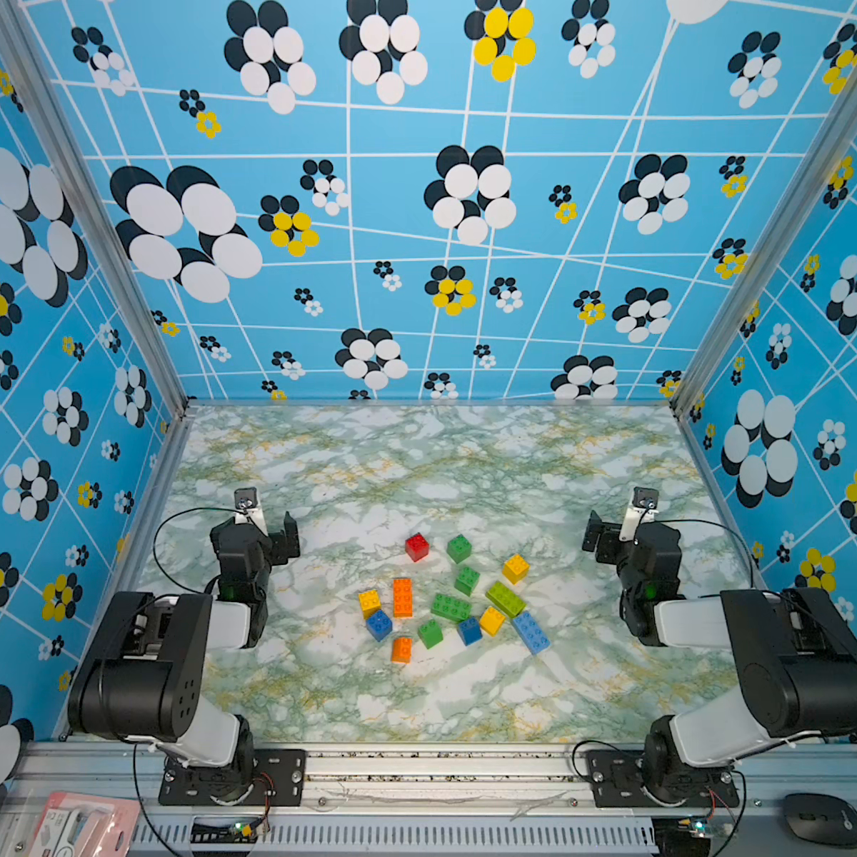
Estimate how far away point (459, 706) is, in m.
0.817
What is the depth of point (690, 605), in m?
0.626
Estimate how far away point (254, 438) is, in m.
1.166
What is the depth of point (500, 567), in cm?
95.6
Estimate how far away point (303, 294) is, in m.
1.062
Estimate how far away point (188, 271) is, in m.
1.014
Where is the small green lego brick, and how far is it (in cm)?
(430, 632), 87.2 cm
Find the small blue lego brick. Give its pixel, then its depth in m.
(470, 632), 0.878 m
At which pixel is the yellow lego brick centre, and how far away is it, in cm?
(492, 620), 88.1 cm
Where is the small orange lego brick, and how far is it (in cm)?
(401, 651), 84.7 cm
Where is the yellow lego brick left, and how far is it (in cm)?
(370, 603), 88.4 cm
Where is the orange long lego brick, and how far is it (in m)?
(401, 588), 0.923 m
